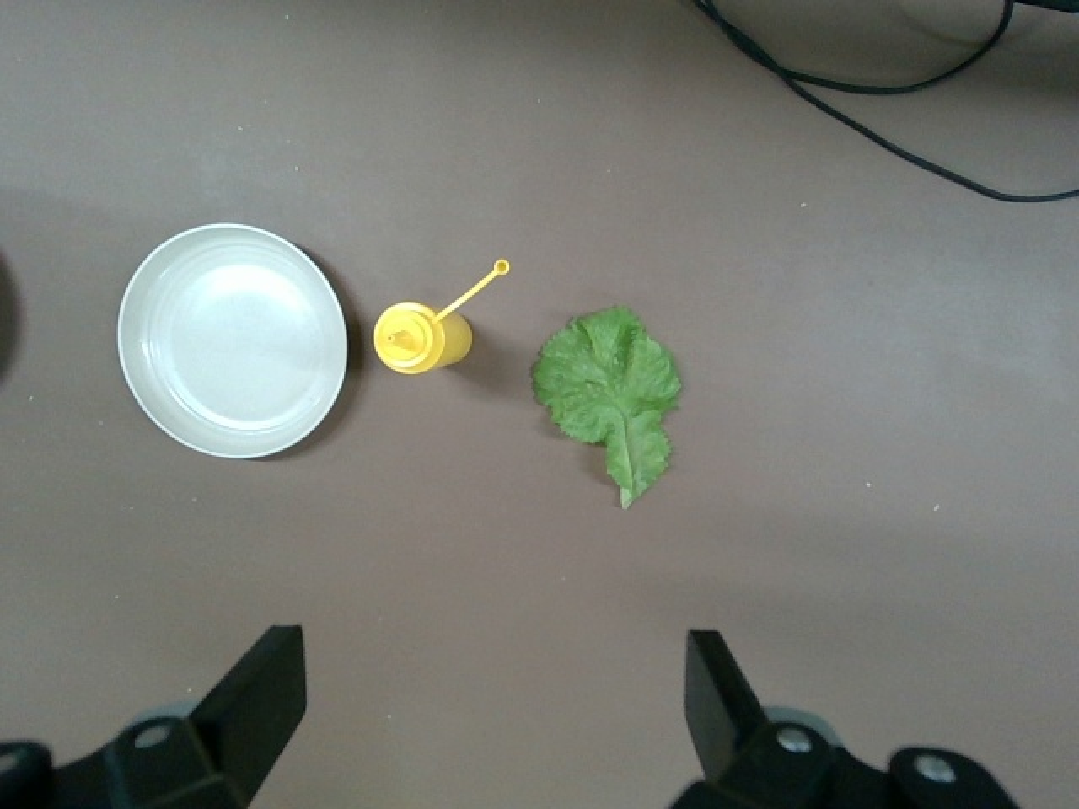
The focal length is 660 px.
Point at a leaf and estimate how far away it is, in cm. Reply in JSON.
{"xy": [604, 380], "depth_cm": 55.1}
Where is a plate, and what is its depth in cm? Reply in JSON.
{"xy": [230, 329], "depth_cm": 56.9}
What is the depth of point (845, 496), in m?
0.572
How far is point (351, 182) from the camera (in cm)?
55.7
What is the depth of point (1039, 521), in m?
0.569
